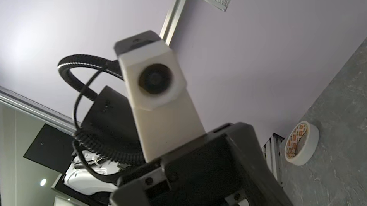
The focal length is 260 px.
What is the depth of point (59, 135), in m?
0.944
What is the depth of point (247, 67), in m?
0.669
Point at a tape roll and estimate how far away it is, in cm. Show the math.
Position in the image: (301, 144)
Edges: (291, 163), (311, 123)
Size in pixels = √((311 − 291)² + (163 − 123)²) = 45 px
Real size ≈ 9.1 cm
Depth = focal length × real size ÷ size in pixels = 260 × 9.1 ÷ 45 = 52.6 cm
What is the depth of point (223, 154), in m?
0.183
